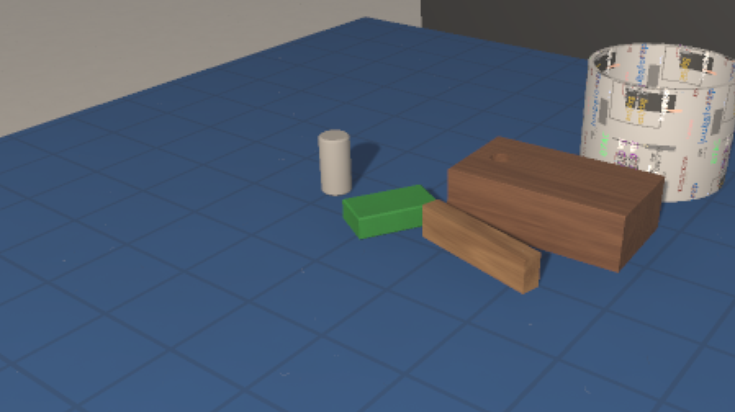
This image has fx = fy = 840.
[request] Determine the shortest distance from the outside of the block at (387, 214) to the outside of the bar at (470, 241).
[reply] 0.3 in
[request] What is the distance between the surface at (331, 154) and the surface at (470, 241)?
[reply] 5.0 in
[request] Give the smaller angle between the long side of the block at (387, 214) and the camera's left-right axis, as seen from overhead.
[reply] 21 degrees
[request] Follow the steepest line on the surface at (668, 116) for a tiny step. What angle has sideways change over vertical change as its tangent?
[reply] 0 degrees
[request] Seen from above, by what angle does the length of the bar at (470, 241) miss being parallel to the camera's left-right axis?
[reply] 53 degrees
